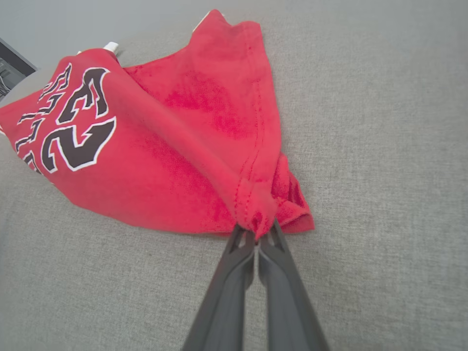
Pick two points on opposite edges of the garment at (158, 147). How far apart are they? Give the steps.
Actual span ≈ 17.8 cm
Edge pixels: (47, 178), (278, 115)
Apparent span = √((278 - 47)² + (178 - 115)²) = 239 px
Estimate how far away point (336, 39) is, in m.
0.20
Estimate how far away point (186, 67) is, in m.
0.20
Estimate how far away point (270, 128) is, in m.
0.16
